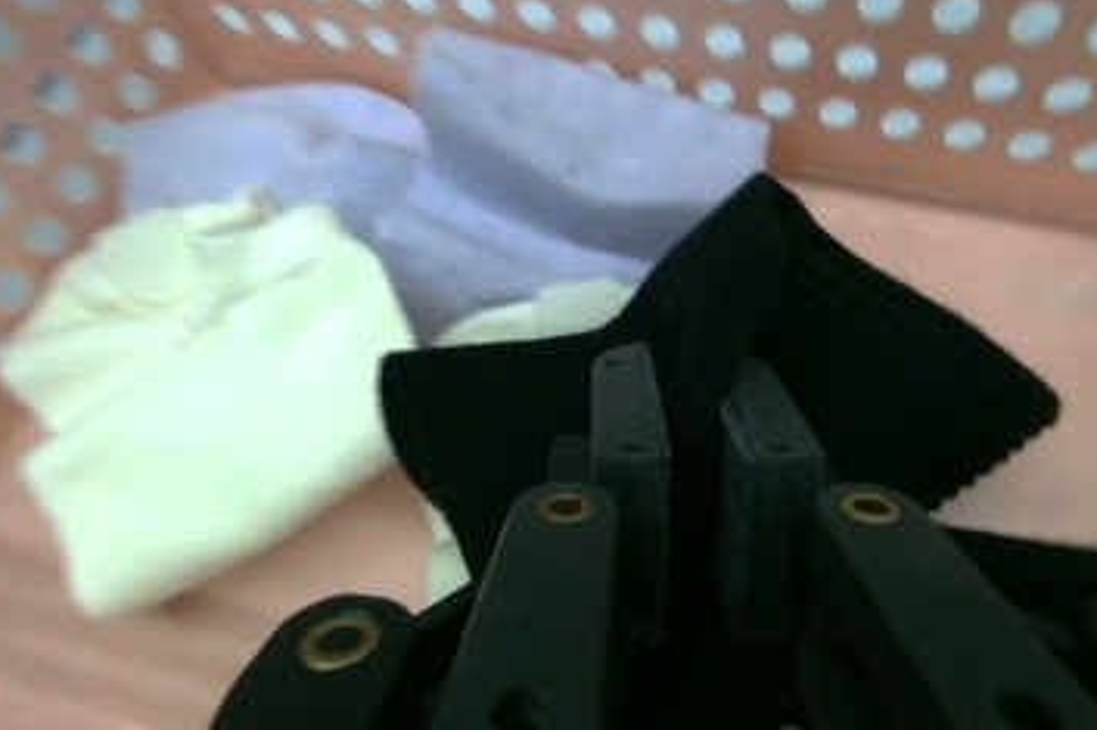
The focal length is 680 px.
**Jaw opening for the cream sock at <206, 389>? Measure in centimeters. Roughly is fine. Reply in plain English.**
Roughly 8cm.

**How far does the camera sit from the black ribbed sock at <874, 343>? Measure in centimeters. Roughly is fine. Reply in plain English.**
Its depth is about 12cm.

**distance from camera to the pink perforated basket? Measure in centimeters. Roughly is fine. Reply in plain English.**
The camera is 17cm from the pink perforated basket.

